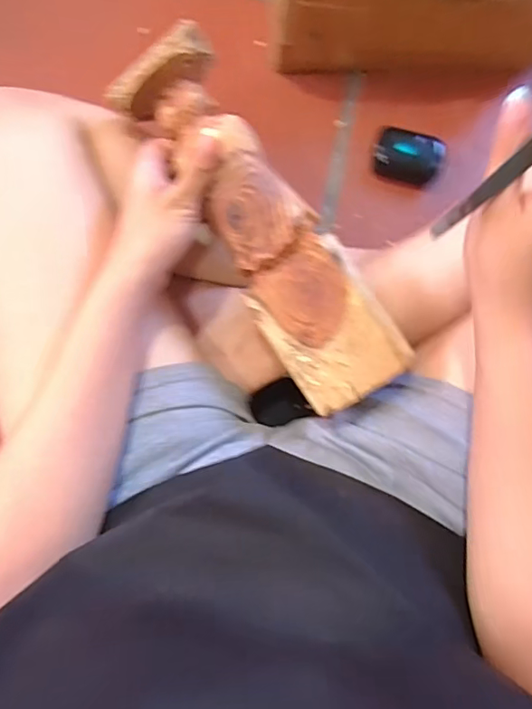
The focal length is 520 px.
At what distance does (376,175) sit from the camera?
0.60 metres

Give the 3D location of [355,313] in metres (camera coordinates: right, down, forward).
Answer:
(0.065, -0.030, 0.376)

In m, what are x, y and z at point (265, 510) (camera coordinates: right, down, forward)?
(0.000, 0.088, 0.291)

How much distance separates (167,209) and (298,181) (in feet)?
0.85

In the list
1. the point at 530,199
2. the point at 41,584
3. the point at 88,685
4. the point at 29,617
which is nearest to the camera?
the point at 88,685

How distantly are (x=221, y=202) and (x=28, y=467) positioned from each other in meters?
0.22

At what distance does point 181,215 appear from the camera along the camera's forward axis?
1.231 ft

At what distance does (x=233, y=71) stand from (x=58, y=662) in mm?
595

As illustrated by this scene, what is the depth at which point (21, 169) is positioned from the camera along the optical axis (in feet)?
1.33

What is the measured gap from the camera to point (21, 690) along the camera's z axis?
198 millimetres

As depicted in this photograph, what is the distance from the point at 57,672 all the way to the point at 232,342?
0.30 m

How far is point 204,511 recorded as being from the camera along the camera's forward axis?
0.29 metres

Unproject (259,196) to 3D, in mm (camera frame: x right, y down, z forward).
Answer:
(-5, -116, 379)

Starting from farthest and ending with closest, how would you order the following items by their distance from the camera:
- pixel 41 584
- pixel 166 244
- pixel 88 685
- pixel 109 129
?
pixel 109 129 → pixel 166 244 → pixel 41 584 → pixel 88 685

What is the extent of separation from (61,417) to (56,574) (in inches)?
3.75

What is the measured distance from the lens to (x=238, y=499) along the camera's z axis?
0.29 meters

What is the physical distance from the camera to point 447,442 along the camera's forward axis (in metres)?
0.38

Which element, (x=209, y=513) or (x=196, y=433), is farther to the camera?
(x=196, y=433)

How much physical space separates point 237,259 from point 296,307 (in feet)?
0.20

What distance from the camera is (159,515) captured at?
28.9cm

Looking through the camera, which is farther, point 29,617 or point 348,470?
point 348,470

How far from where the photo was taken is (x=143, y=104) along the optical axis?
404 mm

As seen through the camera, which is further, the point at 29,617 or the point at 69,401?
the point at 69,401
